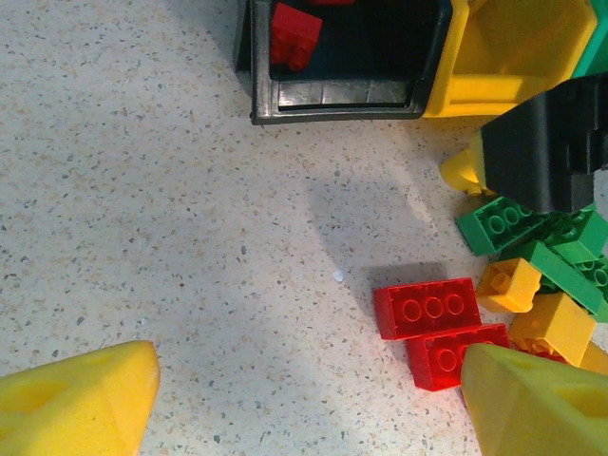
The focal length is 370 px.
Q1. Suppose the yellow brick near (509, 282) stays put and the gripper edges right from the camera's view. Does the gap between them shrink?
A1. yes

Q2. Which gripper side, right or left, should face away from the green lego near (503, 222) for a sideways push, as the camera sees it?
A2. left

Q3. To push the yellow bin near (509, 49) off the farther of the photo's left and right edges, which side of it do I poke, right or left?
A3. right

